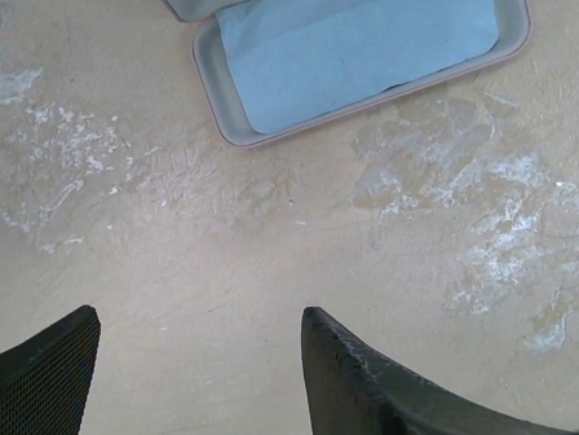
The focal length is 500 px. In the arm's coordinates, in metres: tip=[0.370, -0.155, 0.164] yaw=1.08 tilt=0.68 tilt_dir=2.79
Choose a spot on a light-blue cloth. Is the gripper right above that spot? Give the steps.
Light-blue cloth: pixel (314, 47)
Spot straight below the gripper: (236, 237)
Gap right in the picture ~ 0.041 m
Gap up in the picture ~ 0.104 m
Picture right, in the arm's axes = (cos(yaw), sin(yaw)) = (cos(1.08), sin(1.08)) = (0.471, 0.882)
Picture up, in the arm's axes = (-sin(yaw), cos(yaw)) = (-0.882, 0.471)
Move = gap right * picture right + gap up * picture up = 0.041 * (0.471, 0.882) + 0.104 * (-0.882, 0.471) = (-0.072, 0.085) m
New position = tip + move = (0.370, -0.155) + (-0.072, 0.085) = (0.298, -0.070) m
Length of the move = sqrt((-0.072)**2 + 0.085**2) = 0.111 m
Lined up (within 0.02 m)? 0.111 >= 0.02, so no
